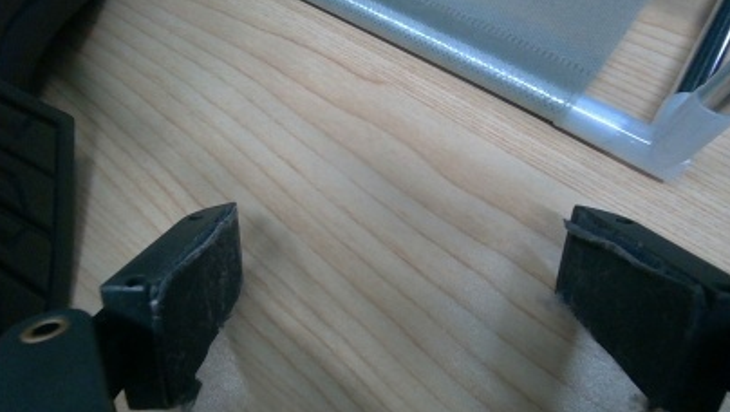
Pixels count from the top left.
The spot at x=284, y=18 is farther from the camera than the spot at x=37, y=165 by 44mm.
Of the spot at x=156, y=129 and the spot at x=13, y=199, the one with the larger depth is the spot at x=156, y=129.
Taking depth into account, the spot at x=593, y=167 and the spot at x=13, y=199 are 182mm apart.
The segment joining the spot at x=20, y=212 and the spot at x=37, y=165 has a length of 16mm.
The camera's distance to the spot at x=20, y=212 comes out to 117mm.
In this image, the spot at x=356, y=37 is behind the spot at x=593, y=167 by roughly 30mm.
